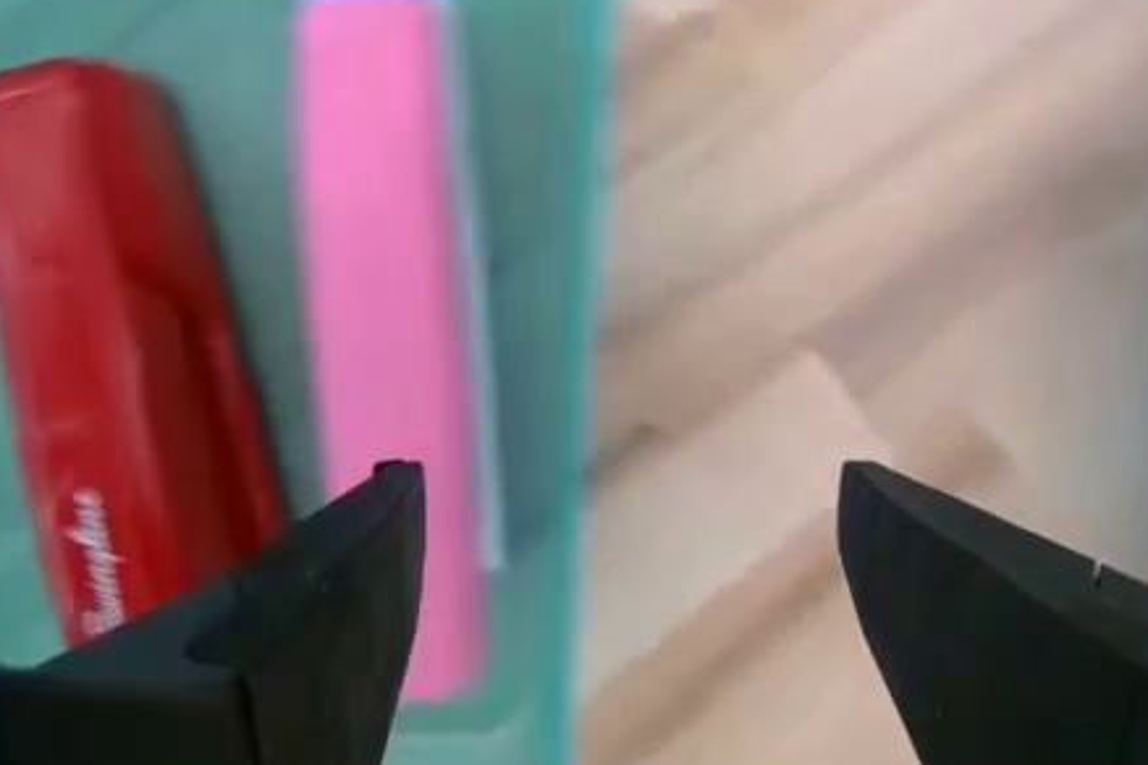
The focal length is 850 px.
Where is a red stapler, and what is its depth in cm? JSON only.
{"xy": [114, 352], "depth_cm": 18.6}
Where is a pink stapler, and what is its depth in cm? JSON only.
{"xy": [386, 273], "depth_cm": 17.1}
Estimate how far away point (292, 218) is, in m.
0.239
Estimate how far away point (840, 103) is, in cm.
24.2
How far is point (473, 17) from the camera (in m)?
0.238
